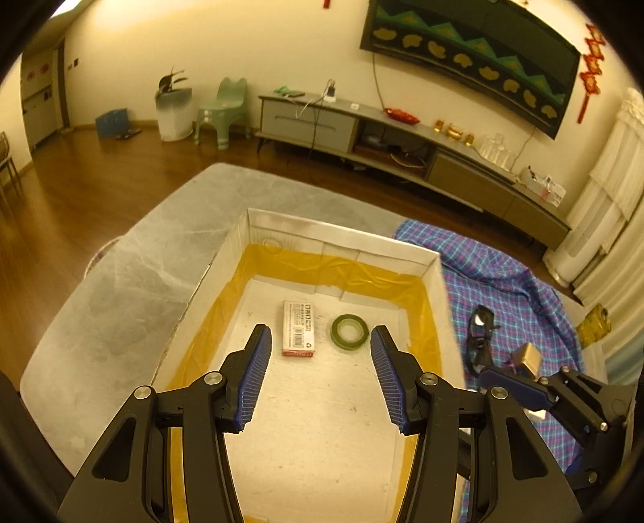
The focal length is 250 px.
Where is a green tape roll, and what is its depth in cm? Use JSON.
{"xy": [354, 320], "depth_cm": 31.2}
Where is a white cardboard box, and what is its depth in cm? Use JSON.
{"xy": [320, 453], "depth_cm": 20.6}
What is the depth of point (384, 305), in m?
0.33
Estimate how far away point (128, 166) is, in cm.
137.9
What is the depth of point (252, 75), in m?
1.39
